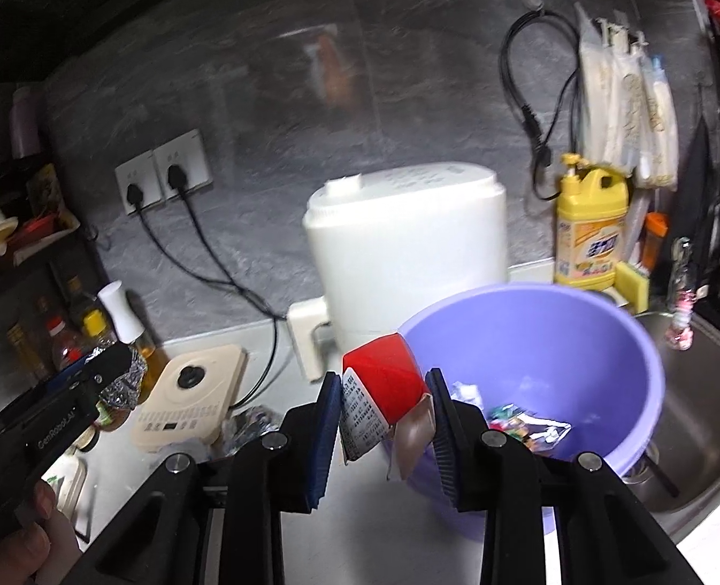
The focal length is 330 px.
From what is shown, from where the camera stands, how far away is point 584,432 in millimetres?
221

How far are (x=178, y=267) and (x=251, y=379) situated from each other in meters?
0.227

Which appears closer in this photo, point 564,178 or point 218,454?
point 218,454

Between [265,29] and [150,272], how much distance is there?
44.1cm

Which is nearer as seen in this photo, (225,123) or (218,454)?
(218,454)

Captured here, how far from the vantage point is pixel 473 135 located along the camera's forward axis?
43.6 centimetres

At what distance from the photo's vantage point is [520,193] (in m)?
0.478

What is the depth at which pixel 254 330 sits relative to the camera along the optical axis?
552 millimetres

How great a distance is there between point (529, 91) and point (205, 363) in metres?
0.700

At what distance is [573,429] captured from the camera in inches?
9.46

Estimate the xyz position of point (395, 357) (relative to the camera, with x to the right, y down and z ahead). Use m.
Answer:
(0.013, 0.024, 0.120)

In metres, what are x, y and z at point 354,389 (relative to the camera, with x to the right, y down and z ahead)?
(-0.002, 0.034, 0.113)

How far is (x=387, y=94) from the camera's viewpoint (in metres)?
0.407

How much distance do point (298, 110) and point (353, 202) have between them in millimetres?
243

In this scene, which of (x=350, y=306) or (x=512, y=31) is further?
(x=512, y=31)

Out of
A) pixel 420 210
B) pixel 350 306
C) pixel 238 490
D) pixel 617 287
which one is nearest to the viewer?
pixel 238 490

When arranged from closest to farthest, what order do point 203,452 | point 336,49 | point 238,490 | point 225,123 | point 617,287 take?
1. point 238,490
2. point 203,452
3. point 336,49
4. point 225,123
5. point 617,287

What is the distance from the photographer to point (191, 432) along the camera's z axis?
37.3 centimetres

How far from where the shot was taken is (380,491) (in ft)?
0.951

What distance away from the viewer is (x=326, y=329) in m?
0.562

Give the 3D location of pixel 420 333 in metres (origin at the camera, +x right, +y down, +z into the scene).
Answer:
(0.048, 0.032, 0.256)

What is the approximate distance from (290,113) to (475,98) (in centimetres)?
27.4

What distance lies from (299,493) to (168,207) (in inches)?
20.59
